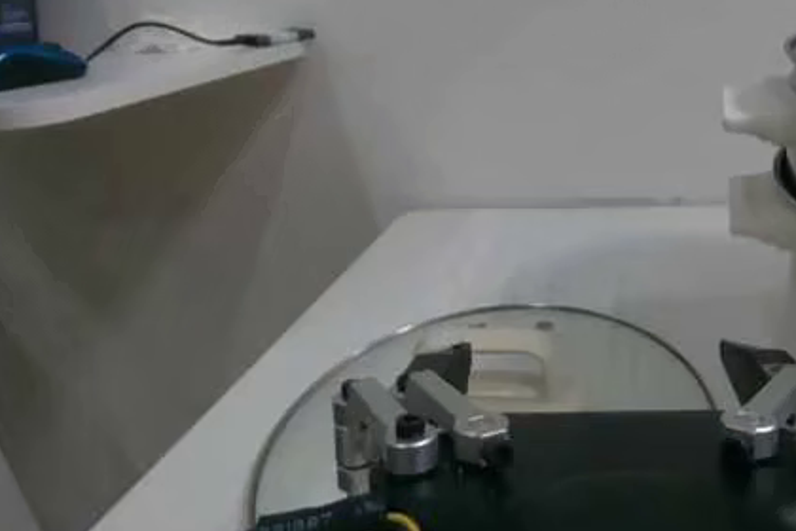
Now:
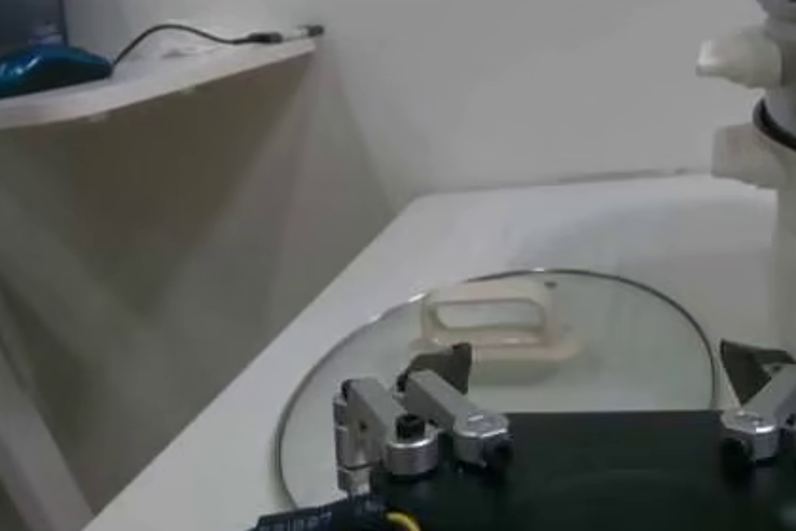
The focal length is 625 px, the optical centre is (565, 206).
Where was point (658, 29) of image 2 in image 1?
[663, 54]
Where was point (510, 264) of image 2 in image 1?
[503, 297]
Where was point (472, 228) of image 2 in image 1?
[462, 251]
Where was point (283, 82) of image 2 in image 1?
[268, 85]
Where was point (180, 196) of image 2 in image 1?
[154, 198]
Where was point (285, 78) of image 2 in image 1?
[270, 82]
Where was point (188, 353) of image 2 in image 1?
[155, 360]
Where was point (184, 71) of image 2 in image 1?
[166, 75]
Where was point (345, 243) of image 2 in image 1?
[327, 255]
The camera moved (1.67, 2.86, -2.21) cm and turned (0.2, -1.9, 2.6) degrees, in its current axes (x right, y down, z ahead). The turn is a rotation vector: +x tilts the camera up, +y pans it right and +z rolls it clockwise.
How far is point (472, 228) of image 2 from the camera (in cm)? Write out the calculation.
Match in image 1: (462, 251)
Lens distortion: small
Corrected for the turn = (462, 251) rotated by (-0.2, 1.9, -2.6) degrees = (485, 257)
Parallax in y = 257 - 228 = 29 px
Pixels from centre = 257 - 206 = 51 px
Depth = (focal length · move down - pixels from centre · move ahead) / parallax = (625 · 2.86 - 51 · (-2.21)) / 29 = (1787.5 - (-112.71)) / 29 = 1900.21 / 29 = 65.5 cm
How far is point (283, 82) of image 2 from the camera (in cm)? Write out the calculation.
Match in image 1: (268, 85)
Lens distortion: small
Corrected for the turn = (268, 85) rotated by (-0.2, 1.9, -2.6) degrees = (288, 102)
Parallax in y = 102 - 82 = 20 px
Pixels from centre = 102 - 206 = -104 px
Depth = (focal length · move down - pixels from centre · move ahead) / parallax = (625 · 2.86 - (-104) · (-2.21)) / 20 = (1787.5 - 229.84) / 20 = 1557.66 / 20 = 77.9 cm
